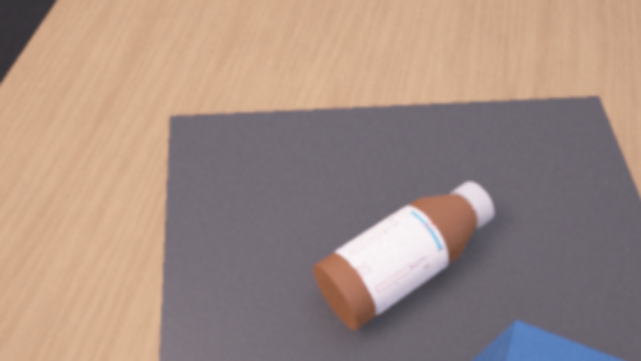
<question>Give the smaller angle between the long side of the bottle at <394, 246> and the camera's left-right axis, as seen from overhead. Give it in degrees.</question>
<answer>Approx. 35 degrees</answer>
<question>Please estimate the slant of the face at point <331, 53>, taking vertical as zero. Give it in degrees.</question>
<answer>Approx. 90 degrees</answer>
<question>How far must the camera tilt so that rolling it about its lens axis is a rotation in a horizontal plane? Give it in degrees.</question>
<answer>Approx. 31 degrees</answer>
